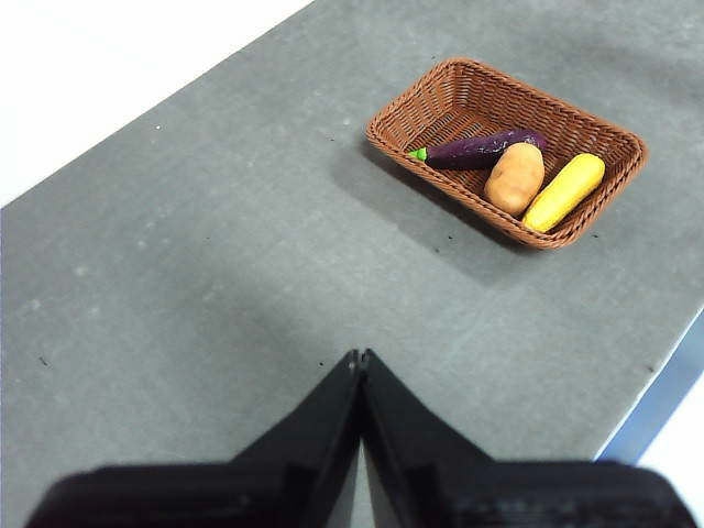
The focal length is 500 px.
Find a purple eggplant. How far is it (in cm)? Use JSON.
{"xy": [484, 149], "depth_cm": 60.2}
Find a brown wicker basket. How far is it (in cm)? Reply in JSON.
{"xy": [429, 92], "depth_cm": 67.0}
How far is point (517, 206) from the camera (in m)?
0.549
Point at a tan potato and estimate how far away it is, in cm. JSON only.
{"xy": [516, 179], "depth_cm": 54.7}
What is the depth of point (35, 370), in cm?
57.6
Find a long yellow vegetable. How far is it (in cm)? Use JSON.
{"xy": [563, 193], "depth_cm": 54.3}
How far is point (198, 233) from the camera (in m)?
0.656
